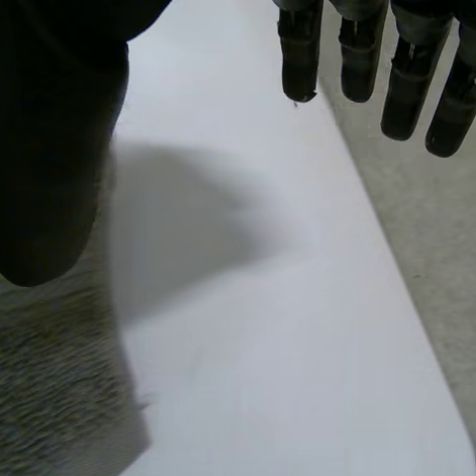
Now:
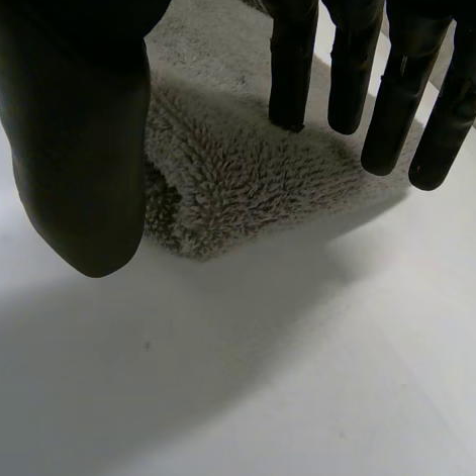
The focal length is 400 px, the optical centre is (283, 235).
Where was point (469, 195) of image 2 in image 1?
[261, 155]
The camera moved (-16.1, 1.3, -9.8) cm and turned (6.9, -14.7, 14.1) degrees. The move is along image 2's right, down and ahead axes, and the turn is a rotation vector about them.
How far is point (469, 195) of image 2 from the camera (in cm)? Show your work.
Match in image 1: (261, 155)
Lens distortion: small
With the camera's turn undone = (261, 155) rotated by (-6.9, 14.7, -14.1) degrees = (350, 198)
Disparity in x = 350 - 469 = -119 px
Pixels from centre = 350 - 283 = 67 px
Depth = (focal length * move right - pixels from centre * move ahead) / disparity = (400 * (-16.1) - 67 * (-9.8)) / (-119) = (-6440 - (-656.6)) / (-119) = -5783.4 / (-119) = 48.6 cm
